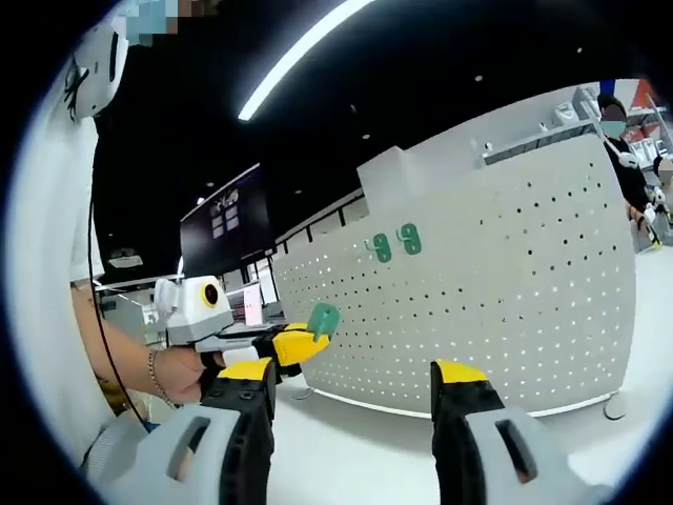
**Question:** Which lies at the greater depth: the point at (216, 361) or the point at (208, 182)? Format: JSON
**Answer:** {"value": "point at (208, 182)"}

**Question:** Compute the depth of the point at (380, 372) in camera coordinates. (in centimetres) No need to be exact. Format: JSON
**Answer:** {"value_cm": 37}

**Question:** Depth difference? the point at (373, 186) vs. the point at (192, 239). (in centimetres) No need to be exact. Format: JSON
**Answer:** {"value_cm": 212}

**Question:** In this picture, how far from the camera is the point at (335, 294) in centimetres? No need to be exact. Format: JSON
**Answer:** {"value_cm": 42}

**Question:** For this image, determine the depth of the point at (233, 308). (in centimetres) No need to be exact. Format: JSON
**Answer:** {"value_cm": 91}

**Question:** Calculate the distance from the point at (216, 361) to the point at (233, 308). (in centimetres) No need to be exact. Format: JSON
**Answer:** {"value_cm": 85}

